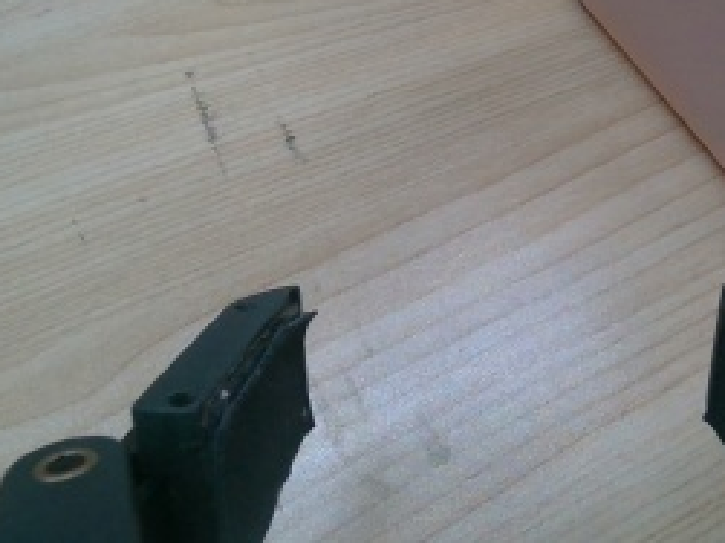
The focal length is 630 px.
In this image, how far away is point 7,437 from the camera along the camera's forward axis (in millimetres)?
164

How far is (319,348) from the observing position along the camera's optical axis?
0.539 ft

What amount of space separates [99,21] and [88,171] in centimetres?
5.9

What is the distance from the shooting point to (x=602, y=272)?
0.539 ft

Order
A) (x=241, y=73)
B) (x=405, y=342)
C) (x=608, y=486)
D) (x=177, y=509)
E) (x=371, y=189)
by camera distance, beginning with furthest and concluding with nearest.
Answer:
(x=241, y=73), (x=371, y=189), (x=405, y=342), (x=608, y=486), (x=177, y=509)

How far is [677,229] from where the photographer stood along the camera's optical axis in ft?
0.549

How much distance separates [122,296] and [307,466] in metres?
0.069

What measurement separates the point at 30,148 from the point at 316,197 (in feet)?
0.289

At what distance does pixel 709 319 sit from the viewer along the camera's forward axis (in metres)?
0.155

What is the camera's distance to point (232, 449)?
0.073 meters

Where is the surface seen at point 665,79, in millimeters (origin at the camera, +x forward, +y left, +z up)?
(180, -91, 58)

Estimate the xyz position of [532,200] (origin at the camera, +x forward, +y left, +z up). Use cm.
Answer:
(17.6, -4.9, 2.0)

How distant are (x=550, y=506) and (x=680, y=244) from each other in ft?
0.266

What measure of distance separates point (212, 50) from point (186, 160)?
42mm

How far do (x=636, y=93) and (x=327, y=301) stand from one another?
116 mm

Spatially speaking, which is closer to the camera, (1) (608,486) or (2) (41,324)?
(1) (608,486)

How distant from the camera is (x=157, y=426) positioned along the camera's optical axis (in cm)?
7.0

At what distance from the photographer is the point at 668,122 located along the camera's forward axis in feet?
0.599

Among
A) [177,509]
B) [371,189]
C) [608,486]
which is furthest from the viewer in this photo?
[371,189]

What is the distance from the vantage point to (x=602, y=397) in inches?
5.91

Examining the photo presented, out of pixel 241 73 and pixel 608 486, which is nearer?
pixel 608 486

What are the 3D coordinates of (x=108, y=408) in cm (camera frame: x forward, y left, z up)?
(16.4, 6.2, -3.4)

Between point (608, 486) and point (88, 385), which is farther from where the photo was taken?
point (88, 385)
